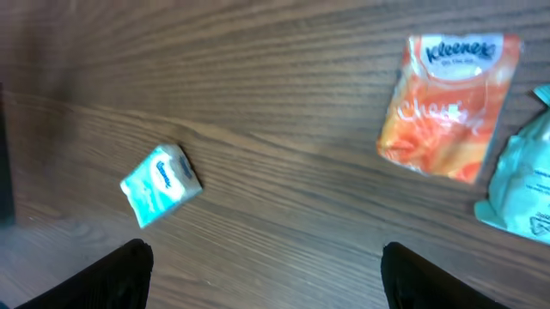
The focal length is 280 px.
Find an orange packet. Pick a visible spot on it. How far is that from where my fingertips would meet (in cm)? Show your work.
Where the fingertips would meet: pixel (271, 255), depth ≈ 9.5 cm
Orange packet: pixel (450, 107), depth ≈ 14.5 cm
Ahead = object depth - fingertip depth = 14.5 - 9.5 = 5.0 cm
Right of the fingertips ≈ 9.3 cm
Down from the fingertips ≈ -5.9 cm
Distance = sqrt(ahead^2 + right^2 + down^2) = sqrt(5.0^2 + 9.3^2 + (-5.9)^2) = 12.1 cm
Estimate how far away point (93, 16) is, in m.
0.30
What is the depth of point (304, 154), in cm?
21.5
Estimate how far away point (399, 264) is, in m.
0.08
